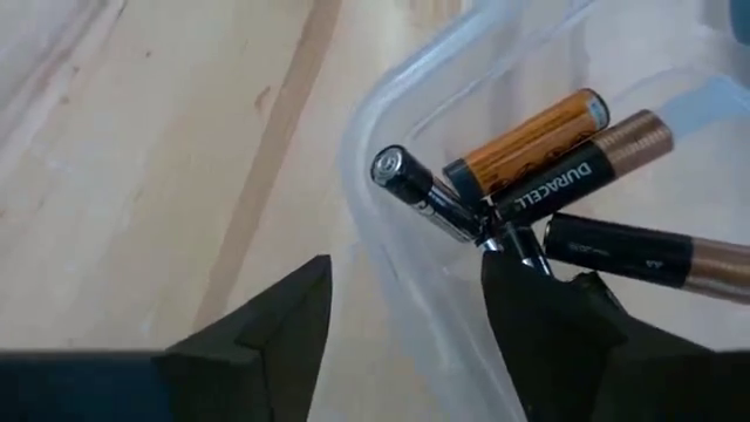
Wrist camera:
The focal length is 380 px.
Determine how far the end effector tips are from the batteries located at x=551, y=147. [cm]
Roughly 6.0cm

